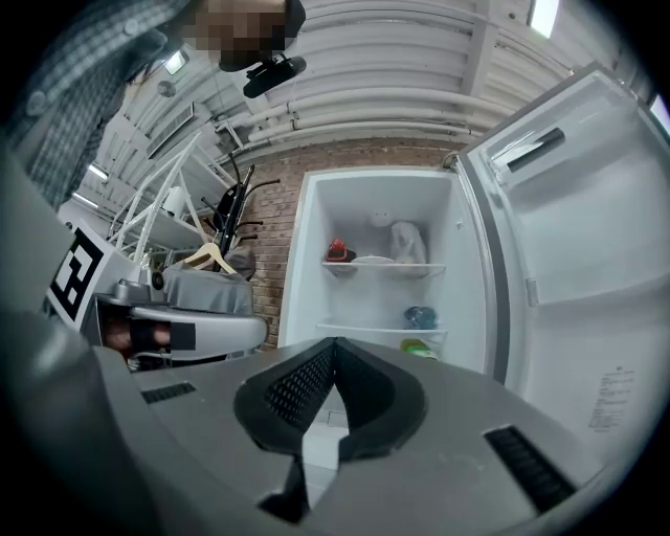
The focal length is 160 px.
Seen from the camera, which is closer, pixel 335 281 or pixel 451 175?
pixel 451 175

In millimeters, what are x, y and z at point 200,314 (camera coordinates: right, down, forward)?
(-93, 35, 86)

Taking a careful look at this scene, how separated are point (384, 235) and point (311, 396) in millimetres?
710

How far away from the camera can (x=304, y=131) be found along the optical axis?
1130 millimetres

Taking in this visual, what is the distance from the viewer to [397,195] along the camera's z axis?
46.8 centimetres

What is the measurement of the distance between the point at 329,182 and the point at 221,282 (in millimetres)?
516

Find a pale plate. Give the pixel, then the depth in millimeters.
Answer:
(375,260), 478 millimeters

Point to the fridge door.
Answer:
(566, 240)

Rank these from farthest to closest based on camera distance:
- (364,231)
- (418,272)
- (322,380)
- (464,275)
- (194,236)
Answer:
(194,236)
(364,231)
(418,272)
(464,275)
(322,380)

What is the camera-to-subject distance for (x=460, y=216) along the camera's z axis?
354mm

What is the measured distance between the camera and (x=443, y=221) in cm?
44.9

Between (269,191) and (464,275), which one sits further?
(269,191)

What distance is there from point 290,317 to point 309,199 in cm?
31.9

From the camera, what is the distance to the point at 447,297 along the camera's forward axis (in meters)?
0.423

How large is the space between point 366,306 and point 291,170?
1279mm

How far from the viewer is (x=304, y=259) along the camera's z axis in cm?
39.2

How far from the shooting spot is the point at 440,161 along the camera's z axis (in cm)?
101.8

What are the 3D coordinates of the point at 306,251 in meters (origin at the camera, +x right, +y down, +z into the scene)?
(-0.079, -0.029, 0.404)

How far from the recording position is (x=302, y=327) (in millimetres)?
369

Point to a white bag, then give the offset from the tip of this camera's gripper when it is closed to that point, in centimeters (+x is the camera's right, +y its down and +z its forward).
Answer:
(405, 243), offset (27.3, -12.9, 47.5)
